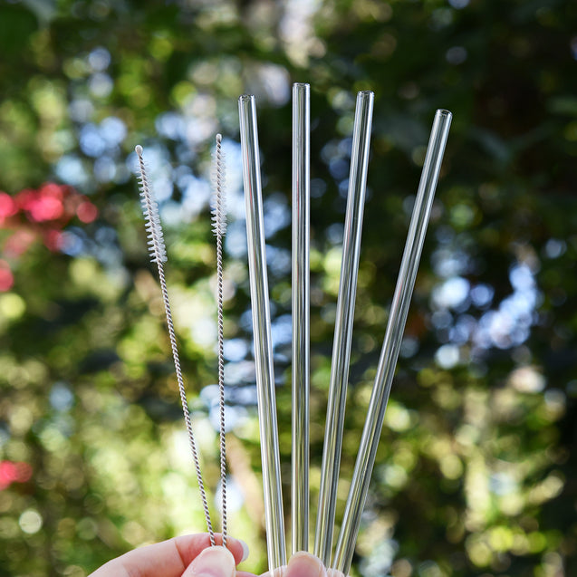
How much distance separates the camera from the glass straw at pixel column 264, row 334?
A: 1.358 m
B: 0.748 m
C: 0.227 m
D: 0.412 m
Answer: D
What's the real length of the glass straw at pixel column 264, row 334, longest dimension?
A: 0.085 m
B: 0.187 m
Answer: B
